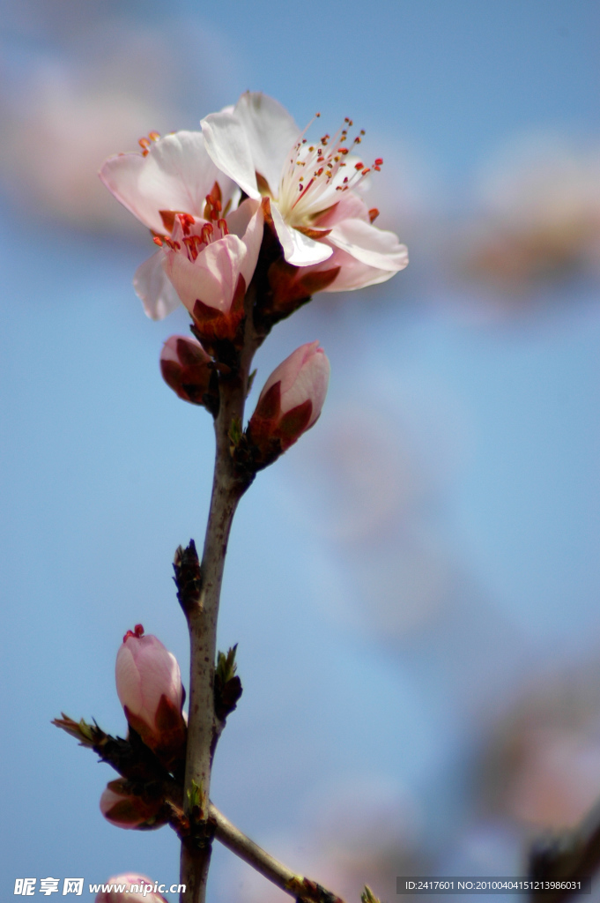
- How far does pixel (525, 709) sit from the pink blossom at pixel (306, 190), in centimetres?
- The distance is about 9.2 cm.
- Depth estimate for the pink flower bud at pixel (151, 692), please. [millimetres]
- 115 mm from the camera.
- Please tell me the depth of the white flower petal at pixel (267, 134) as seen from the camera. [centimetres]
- The camera is 13.8 cm from the white flower petal at pixel (267, 134).
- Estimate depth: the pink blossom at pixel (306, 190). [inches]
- About 5.4 in from the camera.
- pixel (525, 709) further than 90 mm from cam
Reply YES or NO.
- YES
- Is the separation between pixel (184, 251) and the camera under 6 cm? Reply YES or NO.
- NO
